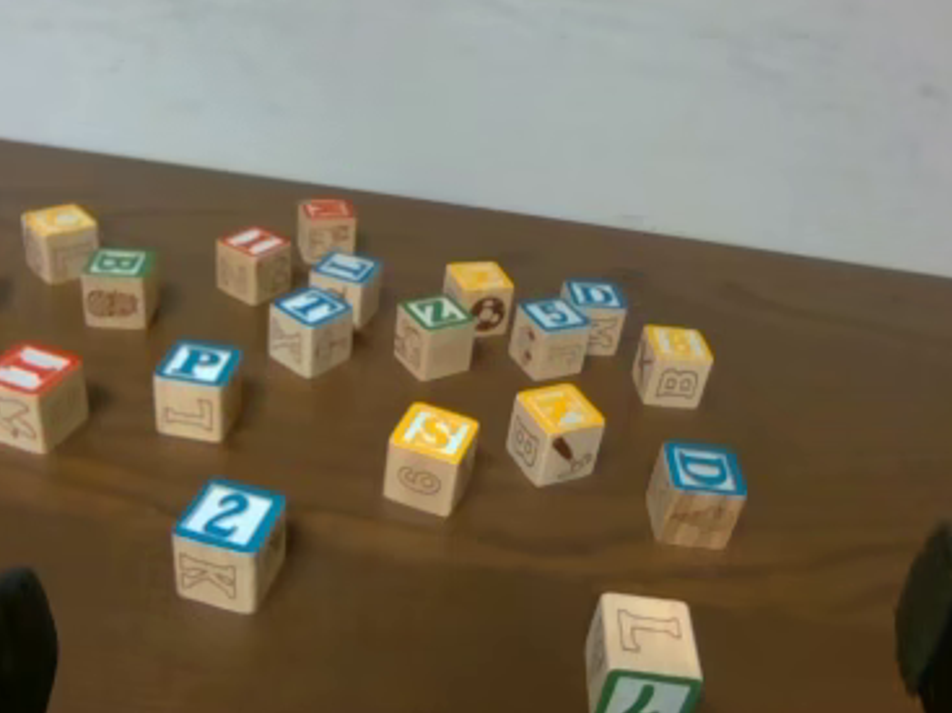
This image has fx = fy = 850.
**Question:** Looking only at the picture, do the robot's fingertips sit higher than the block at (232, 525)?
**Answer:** no

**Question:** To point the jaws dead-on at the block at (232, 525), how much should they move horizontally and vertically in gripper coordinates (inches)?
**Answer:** left 3.2 in, down 4.1 in

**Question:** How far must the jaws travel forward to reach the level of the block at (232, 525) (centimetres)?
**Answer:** 15.9 cm

